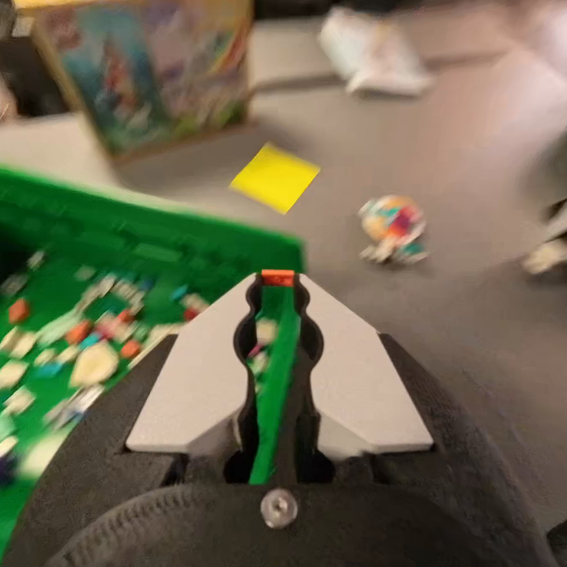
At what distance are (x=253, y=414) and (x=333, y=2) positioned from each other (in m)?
2.81

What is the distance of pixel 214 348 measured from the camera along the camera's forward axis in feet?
0.29

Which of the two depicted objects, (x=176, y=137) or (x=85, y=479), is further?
(x=176, y=137)

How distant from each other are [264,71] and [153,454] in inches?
21.87

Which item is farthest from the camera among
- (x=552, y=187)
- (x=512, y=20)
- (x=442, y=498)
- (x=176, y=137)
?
(x=512, y=20)

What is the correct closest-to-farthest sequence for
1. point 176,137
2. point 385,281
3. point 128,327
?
point 128,327, point 385,281, point 176,137

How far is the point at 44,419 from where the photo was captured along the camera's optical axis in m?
0.22

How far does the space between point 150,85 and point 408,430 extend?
1.246 feet

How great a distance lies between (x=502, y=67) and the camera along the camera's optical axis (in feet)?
1.88

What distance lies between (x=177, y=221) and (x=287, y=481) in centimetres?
21.1

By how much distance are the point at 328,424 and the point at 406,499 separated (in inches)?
0.84

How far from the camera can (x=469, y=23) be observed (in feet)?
2.12

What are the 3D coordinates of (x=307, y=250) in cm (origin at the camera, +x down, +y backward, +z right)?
(-3.4, -32.5, 2.6)

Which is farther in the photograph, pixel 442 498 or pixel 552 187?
pixel 552 187

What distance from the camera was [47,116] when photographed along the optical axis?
1.355 ft

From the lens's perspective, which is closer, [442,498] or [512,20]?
[442,498]

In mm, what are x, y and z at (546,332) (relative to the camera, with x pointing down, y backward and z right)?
(53, -305, 273)

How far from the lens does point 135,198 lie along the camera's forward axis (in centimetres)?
20.5

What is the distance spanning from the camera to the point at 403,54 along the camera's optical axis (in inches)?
21.53

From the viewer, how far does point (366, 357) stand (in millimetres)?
85

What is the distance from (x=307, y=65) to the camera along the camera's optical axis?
50.5cm

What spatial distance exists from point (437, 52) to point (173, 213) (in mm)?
631

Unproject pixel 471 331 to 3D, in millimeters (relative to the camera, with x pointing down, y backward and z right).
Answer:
(50, -297, 190)
